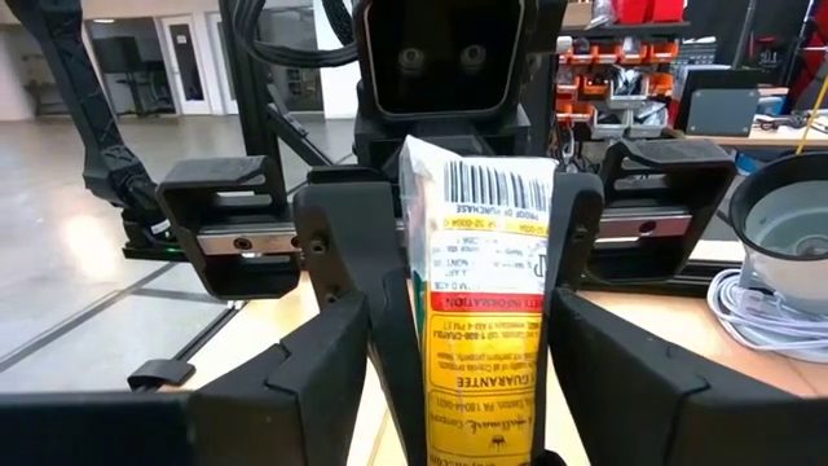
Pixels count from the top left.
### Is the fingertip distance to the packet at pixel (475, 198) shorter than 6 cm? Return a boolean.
true

